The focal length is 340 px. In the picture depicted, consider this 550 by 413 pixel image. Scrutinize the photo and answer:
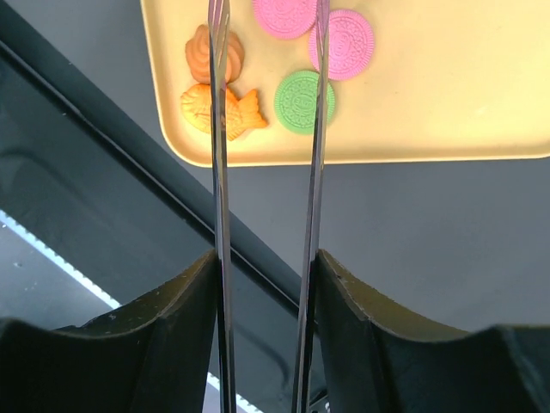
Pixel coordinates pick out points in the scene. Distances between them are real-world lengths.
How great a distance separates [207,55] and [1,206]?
239 mm

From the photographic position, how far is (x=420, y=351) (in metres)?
0.044

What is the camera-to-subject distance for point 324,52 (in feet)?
0.745

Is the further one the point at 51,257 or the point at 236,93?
the point at 51,257

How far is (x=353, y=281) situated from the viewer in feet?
0.343

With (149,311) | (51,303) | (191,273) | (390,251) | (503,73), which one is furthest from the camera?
(51,303)

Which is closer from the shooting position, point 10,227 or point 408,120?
point 408,120

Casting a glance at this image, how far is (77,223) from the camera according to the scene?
302 millimetres

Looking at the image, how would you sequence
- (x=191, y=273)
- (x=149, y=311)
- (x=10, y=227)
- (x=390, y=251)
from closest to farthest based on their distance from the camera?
(x=149, y=311), (x=191, y=273), (x=390, y=251), (x=10, y=227)

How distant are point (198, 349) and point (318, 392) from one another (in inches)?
11.86

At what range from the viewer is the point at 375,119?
0.817ft

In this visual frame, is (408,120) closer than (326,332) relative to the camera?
No

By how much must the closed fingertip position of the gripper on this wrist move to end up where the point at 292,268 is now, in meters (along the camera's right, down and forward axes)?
(0.020, 0.033, 0.155)

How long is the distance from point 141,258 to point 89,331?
263 mm

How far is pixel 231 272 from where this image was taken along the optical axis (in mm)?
311

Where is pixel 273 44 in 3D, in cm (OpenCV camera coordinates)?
(-0.1, -11.7, 23.7)

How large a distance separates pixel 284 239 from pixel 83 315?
225 millimetres

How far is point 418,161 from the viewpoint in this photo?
24.8 cm

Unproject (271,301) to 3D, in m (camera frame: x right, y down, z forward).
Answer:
(-0.004, 0.087, 0.319)

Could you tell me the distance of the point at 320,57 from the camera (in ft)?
0.755

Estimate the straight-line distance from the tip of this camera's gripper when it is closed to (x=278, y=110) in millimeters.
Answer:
134

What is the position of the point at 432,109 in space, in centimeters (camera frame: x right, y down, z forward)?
(11.5, -7.2, 24.3)

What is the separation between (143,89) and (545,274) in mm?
363

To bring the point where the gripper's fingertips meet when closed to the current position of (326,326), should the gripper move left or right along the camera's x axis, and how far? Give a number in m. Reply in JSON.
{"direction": "right", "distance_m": 0.021}

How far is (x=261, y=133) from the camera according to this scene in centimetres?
26.0

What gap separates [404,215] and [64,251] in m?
0.308

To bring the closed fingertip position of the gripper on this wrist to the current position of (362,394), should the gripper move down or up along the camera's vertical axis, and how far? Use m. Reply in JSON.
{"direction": "down", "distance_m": 0.019}
